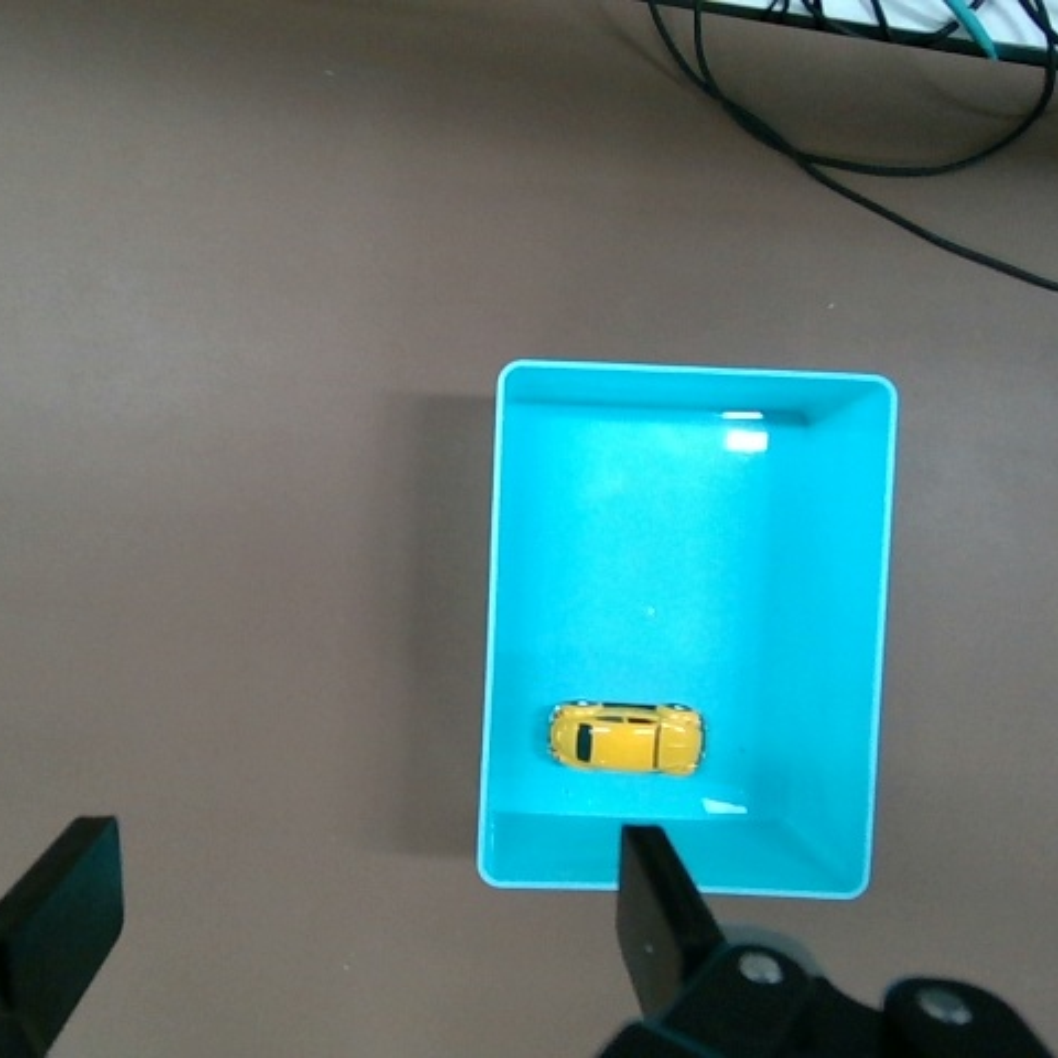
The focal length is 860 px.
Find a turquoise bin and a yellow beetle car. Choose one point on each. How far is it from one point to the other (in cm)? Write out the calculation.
Turquoise bin: at (695, 516), depth: about 60.7 cm
Yellow beetle car: at (596, 737), depth: about 58.3 cm
Offset across the image: about 16.9 cm
Depth offset = 60.7 - 58.3 = 2.4 cm
Total distance = sqrt(offset across the image^2 + depth offset^2) = sqrt(16.9^2 + 2.4^2) = 17.1 cm
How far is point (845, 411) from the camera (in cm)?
53.0
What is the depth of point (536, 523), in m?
0.607
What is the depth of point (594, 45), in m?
0.603
